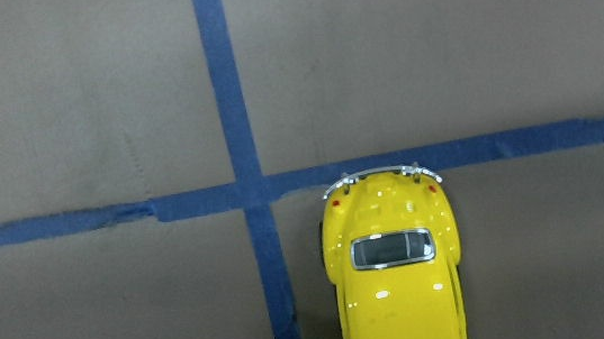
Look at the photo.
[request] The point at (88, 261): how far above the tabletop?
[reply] 0.0 centimeters.
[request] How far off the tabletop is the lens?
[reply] 19.2 centimeters.
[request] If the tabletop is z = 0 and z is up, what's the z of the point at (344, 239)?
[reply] 2.4 centimeters.
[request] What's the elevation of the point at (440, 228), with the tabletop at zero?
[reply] 2.4 centimeters.
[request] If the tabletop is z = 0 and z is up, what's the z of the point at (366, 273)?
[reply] 3.2 centimeters.
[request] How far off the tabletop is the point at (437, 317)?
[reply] 3.5 centimeters.
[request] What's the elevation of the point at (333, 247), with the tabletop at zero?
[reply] 2.2 centimeters.
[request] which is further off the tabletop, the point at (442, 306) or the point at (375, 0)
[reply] The point at (442, 306).
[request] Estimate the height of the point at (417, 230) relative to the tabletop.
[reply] 2.8 centimeters.
